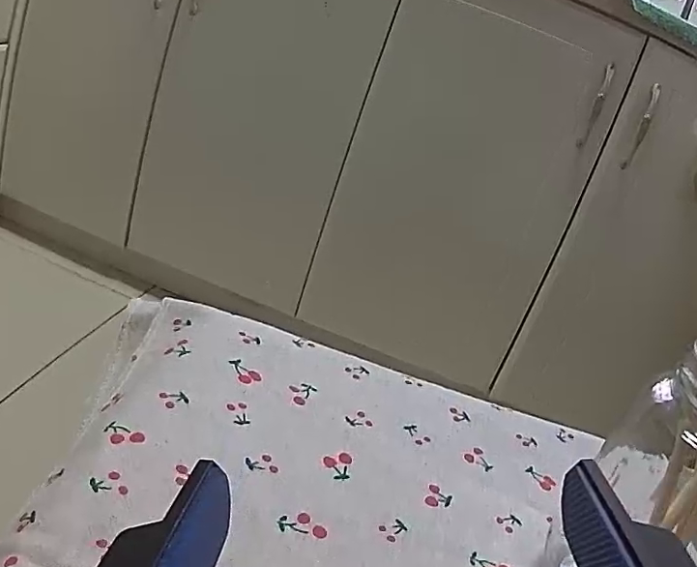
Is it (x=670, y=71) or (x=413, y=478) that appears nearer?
(x=413, y=478)

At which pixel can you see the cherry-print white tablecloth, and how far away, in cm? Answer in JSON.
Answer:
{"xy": [357, 540], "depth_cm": 21.9}

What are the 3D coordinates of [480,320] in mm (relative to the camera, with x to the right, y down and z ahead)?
(227, 63, 1004)

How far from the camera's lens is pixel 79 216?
1.139 metres

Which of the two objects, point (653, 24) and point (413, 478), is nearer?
point (413, 478)

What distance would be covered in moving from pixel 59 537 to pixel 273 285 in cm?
91.8

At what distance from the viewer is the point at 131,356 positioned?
0.295m

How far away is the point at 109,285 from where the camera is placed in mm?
1128

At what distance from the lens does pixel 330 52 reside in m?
0.907

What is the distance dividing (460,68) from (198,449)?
78.3cm

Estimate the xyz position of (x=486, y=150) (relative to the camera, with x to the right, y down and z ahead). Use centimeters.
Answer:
(21.4, -21.0, 90.1)

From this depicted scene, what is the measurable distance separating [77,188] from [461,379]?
2.766 feet

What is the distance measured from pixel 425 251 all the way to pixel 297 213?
229mm

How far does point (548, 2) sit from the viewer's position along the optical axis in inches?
31.31

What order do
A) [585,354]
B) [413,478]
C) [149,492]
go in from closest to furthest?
[149,492] → [413,478] → [585,354]

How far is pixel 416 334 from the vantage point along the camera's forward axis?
3.431 ft

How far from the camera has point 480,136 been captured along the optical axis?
895 millimetres

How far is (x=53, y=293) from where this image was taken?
1043 millimetres
